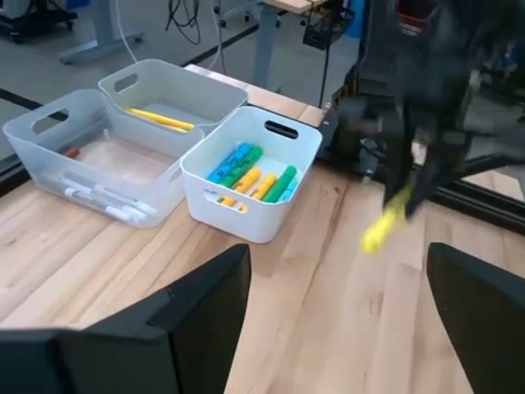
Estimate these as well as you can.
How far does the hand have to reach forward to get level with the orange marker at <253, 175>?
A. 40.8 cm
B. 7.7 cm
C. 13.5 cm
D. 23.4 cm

A. 40.8 cm

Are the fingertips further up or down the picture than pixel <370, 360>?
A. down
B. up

B. up

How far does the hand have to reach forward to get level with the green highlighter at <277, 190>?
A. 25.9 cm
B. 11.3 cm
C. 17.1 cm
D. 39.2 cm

D. 39.2 cm

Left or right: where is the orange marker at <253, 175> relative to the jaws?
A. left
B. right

A. left

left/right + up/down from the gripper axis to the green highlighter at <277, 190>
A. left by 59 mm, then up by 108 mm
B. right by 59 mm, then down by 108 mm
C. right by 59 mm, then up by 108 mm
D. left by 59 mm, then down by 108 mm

D. left by 59 mm, then down by 108 mm

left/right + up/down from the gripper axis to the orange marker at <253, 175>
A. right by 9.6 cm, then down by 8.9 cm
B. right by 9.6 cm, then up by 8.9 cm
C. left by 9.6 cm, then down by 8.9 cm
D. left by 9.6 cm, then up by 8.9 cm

C. left by 9.6 cm, then down by 8.9 cm

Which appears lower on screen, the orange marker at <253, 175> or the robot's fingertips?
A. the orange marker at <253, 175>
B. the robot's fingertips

B. the robot's fingertips

